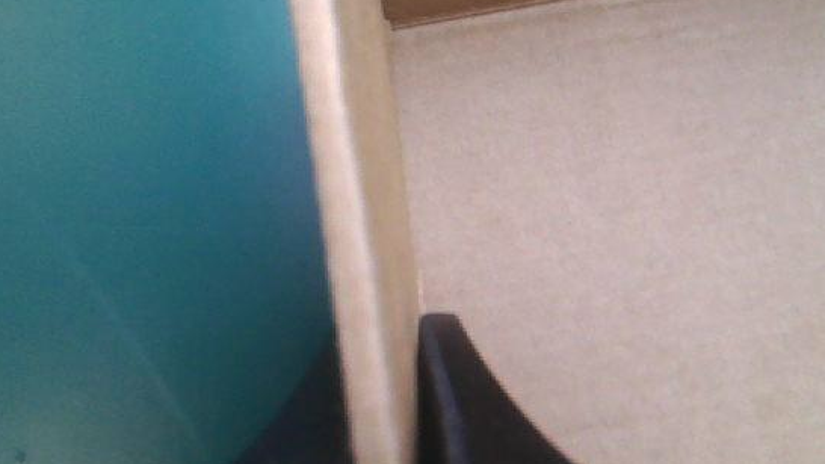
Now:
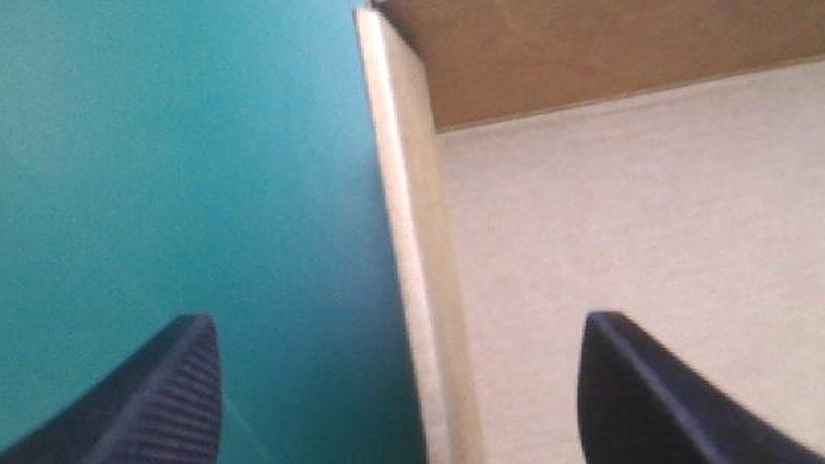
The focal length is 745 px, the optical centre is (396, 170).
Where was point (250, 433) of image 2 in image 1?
[153, 368]
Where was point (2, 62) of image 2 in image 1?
out of view
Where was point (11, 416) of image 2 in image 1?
out of view
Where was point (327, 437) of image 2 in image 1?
[255, 378]
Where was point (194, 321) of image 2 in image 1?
on the gripper
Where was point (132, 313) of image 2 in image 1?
[0, 205]
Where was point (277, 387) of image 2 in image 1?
[192, 310]
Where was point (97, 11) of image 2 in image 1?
out of view
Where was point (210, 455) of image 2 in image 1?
on the gripper
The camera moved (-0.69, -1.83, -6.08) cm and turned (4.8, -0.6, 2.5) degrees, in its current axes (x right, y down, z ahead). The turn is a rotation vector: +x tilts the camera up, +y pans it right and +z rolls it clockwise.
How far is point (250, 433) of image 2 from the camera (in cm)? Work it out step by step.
Match in image 1: (153, 368)
Lens distortion: small
Without the rotation = (153, 368) rotated by (-4.8, 0.6, -2.5) degrees = (166, 446)
Parallax in x = 166 - 250 = -84 px
Pixels from centre = 166 - 396 = -230 px
Depth = (focal length * move right - pixels from centre * move ahead) / parallax = (745 * (-0.69) - (-230) * (-6.08)) / (-84) = (-514.05 - 1398.4) / (-84) = -1912.45 / (-84) = 22.8 cm
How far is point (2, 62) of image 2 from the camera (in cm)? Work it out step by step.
Match in image 1: out of view, so can't triangulate
Depth by eye ≈ 25.6 cm
